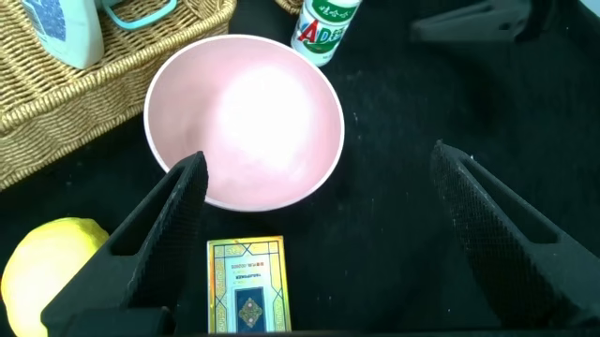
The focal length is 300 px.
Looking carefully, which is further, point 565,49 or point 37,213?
point 565,49

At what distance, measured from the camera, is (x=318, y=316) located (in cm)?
24.9

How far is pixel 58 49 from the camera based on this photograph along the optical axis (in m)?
0.247

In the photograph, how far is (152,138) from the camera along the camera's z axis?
202mm

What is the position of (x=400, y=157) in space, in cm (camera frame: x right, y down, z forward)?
(11.6, -1.0, 33.1)

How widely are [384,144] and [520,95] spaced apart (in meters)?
0.244

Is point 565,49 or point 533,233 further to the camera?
point 565,49

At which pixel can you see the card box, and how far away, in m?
(246, 286), 0.231 m

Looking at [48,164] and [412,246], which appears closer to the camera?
[48,164]

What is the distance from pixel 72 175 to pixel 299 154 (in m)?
0.189

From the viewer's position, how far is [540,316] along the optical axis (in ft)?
0.224

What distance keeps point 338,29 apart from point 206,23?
0.432 feet

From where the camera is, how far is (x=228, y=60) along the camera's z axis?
10.33 inches

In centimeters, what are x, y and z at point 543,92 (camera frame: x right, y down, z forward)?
(35.9, -10.8, 43.2)

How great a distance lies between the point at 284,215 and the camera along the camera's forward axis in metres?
0.275

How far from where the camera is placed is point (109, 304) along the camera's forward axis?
0.203ft

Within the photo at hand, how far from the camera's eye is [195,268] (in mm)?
241

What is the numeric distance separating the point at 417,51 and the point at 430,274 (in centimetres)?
28.6
